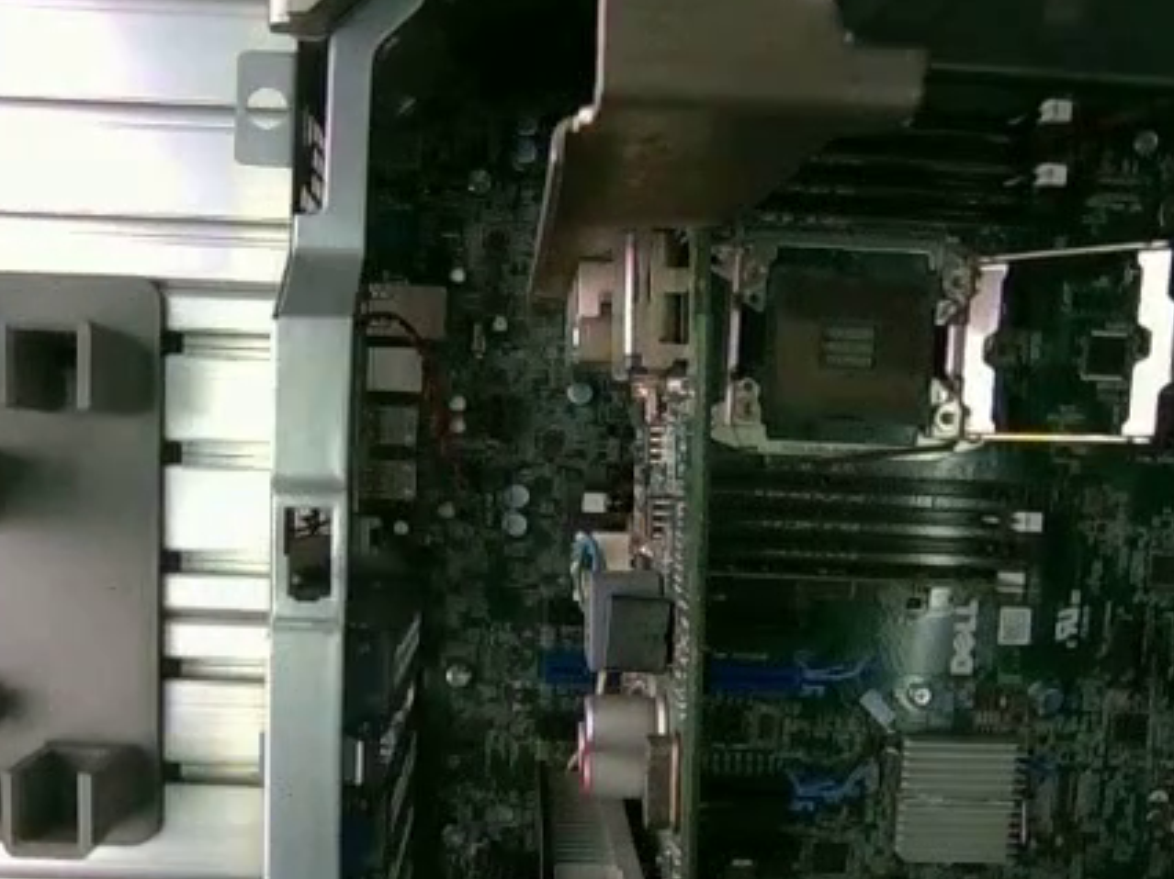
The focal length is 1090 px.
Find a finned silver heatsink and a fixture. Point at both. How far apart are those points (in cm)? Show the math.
Finned silver heatsink: pixel (954, 800), depth ≈ 38.7 cm
Fixture: pixel (64, 447), depth ≈ 38.7 cm
Difference across the image ≈ 34.3 cm
Depth difference = 38.7 - 38.7 = 0.0 cm
Straight-line distance = √(difference across the image² + depth difference²) = √(34.3² + 0.0²) = 34.3 cm
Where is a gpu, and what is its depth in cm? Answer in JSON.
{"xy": [728, 92], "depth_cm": 7.9}
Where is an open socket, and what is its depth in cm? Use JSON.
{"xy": [841, 334], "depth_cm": 37.2}
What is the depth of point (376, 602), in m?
0.32
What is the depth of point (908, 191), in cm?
36.7
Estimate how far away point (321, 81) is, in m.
0.24
